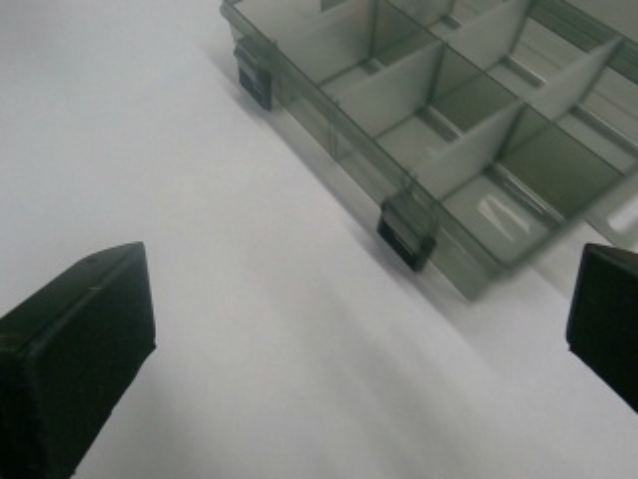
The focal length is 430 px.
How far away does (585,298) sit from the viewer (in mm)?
88

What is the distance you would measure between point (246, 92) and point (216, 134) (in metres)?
0.03

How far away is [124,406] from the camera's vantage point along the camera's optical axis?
16.9cm

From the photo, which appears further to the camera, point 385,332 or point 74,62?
point 74,62

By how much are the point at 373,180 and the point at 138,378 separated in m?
0.13

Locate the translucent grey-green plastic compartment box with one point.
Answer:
[455, 128]

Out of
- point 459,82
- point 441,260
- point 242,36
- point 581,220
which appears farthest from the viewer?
point 242,36

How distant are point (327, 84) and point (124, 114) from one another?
115mm

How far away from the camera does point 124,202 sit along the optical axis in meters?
0.21

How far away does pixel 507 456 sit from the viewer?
0.15 m

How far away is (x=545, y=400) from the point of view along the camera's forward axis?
0.537ft

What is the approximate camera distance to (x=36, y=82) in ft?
0.84

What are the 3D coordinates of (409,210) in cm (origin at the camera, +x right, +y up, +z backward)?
(3.5, 1.1, -16.6)

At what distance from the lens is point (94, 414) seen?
0.07m

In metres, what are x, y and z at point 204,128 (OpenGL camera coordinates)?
(-0.062, 0.060, -0.234)

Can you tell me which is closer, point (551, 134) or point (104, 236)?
point (551, 134)

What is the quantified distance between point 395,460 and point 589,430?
7.2cm

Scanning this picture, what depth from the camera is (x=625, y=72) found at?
0.20 metres
